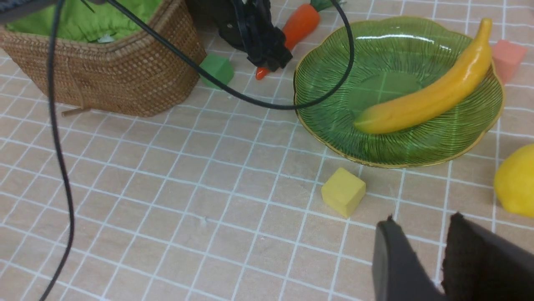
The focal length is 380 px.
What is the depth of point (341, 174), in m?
0.420
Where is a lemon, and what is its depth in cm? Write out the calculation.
Pixel: (517, 183)
Opposite edges: (513, 152), (513, 213)
Size in the image = 213 − 152 = 61 px
Actual size ≈ 6.0 cm
Distance from the camera = focal length × actual size ÷ size in the image = 380 × 6.0 ÷ 61 = 37.4 cm
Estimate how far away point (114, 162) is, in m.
0.542
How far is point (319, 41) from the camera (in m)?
0.592
